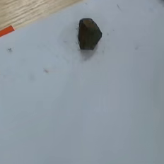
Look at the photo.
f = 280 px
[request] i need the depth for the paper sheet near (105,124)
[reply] Its depth is about 246 mm.
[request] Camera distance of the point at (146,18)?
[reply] The camera is 270 mm from the point at (146,18).
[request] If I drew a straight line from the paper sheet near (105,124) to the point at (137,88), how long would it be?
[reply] About 44 mm, straight-line.
